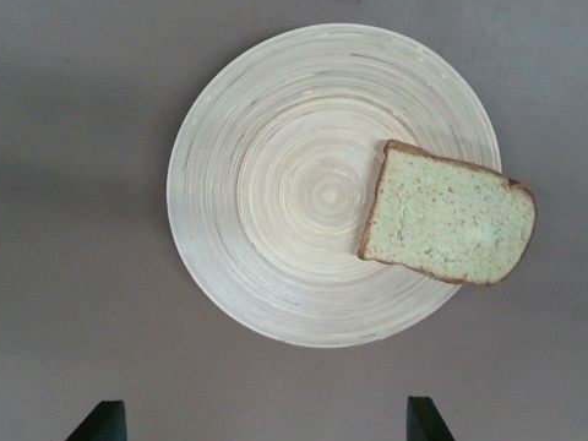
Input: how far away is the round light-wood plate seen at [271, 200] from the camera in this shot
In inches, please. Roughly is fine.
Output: About 18 inches.
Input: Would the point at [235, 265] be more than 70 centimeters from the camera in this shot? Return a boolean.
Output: False
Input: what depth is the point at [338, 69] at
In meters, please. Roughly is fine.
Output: About 0.41 meters.
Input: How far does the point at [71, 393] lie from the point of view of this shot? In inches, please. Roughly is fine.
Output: About 21 inches.
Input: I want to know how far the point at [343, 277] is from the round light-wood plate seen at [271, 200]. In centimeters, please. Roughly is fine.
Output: About 11 centimeters.
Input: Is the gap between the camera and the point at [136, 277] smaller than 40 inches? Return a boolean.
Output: True
